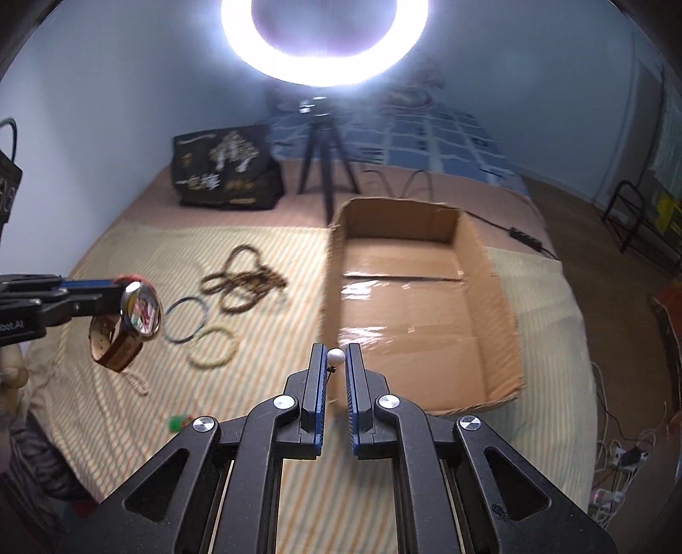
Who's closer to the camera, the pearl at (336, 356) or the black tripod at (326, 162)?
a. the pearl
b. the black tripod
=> a. the pearl
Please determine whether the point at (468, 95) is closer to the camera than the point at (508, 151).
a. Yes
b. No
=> a. Yes
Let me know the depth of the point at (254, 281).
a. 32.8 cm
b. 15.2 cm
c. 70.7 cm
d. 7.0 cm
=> a. 32.8 cm
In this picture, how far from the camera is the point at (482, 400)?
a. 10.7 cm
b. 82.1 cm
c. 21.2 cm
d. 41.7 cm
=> c. 21.2 cm
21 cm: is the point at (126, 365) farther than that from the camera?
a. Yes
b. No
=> b. No
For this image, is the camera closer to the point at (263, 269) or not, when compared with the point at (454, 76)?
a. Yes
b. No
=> a. Yes
